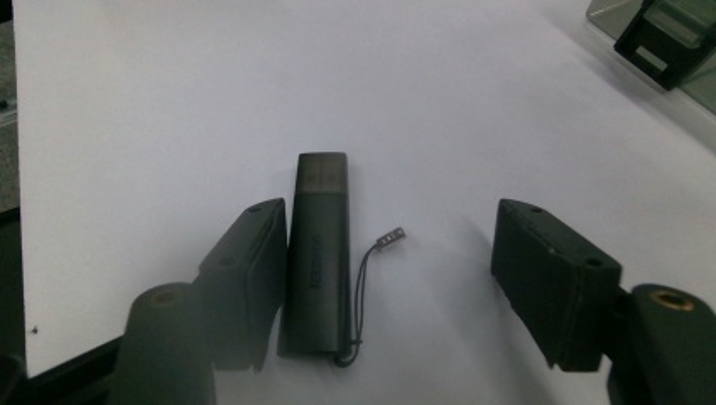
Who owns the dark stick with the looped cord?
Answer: The photo doesn't show who owns it, so I can't tell.
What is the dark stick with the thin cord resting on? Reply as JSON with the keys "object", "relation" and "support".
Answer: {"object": "dark stick with thin cord", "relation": "on", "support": "white surface"}
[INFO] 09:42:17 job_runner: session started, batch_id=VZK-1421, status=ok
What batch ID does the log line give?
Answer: The batch ID in the log line is VZK-1421.
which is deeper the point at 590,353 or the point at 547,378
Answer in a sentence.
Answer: Ranking the point at 590,353 and the point at 547,378 by depth, the farther comes out as the point at 547,378.
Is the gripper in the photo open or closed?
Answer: It is open.
